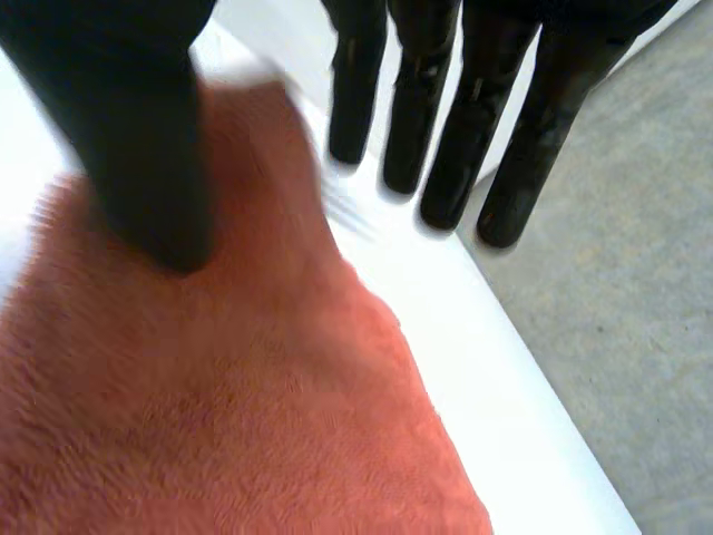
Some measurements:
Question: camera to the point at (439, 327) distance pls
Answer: 445 millimetres

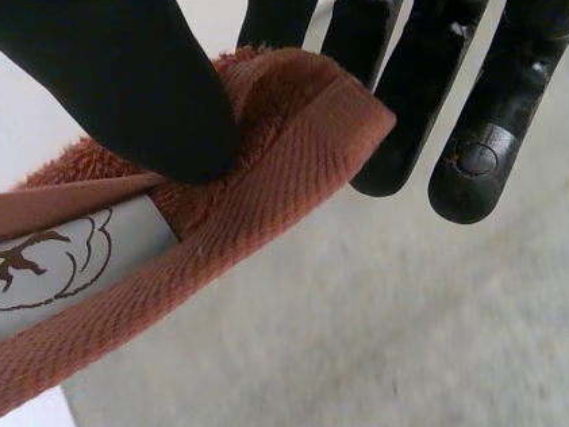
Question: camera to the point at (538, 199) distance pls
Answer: 774 millimetres

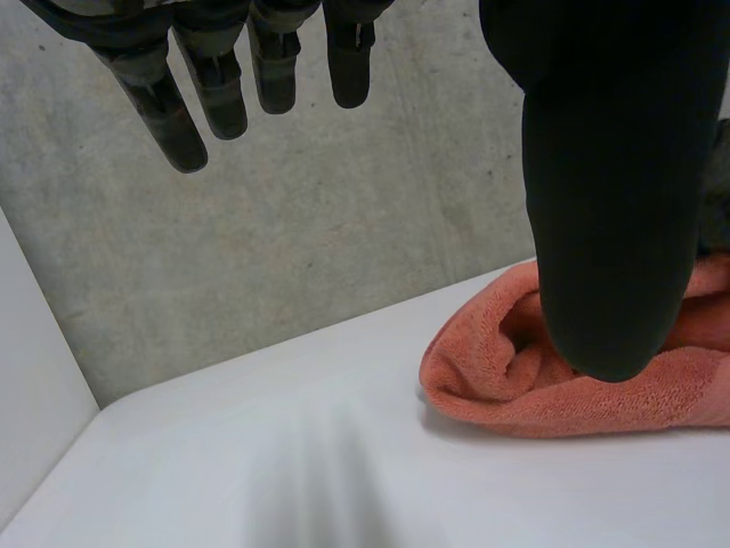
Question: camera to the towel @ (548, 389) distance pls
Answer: 316 millimetres

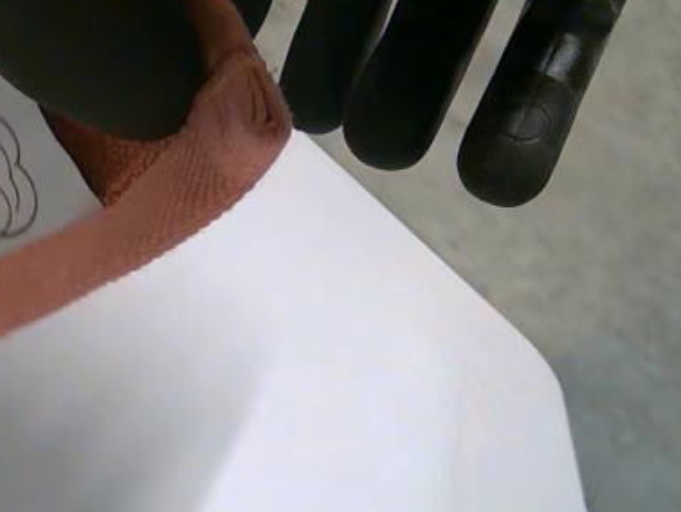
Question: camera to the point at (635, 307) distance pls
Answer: 710 millimetres

